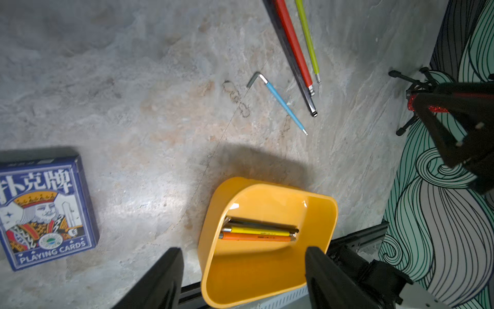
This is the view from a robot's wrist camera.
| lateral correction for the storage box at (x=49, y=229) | left |
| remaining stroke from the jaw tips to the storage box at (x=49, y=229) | 2 inches |
